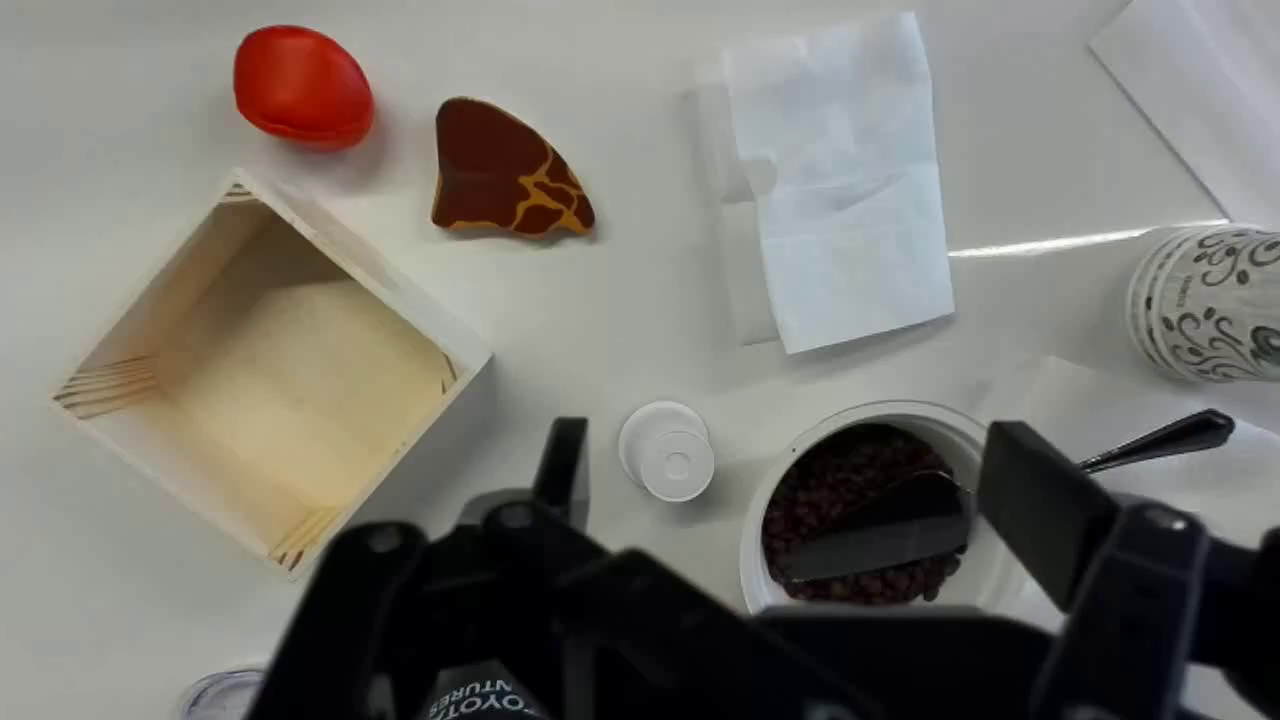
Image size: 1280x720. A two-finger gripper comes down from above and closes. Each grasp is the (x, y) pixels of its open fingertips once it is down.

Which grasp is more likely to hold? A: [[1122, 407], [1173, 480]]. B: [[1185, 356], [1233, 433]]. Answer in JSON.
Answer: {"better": "A", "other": "slips"}

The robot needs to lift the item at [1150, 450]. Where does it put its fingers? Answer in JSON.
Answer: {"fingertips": [[1127, 408], [1196, 463]]}

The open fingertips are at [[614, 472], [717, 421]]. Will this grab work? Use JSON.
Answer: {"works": true}

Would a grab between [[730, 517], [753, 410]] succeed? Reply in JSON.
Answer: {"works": false, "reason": "misses"}

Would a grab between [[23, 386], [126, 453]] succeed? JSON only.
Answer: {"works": false, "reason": "slips"}

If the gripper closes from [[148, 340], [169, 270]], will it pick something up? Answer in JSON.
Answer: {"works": false, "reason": "too_narrow"}

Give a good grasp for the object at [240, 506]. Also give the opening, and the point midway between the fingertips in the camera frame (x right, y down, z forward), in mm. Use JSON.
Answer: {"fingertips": [[375, 439], [419, 474]], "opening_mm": 27, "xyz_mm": [-122, 47, 363]}

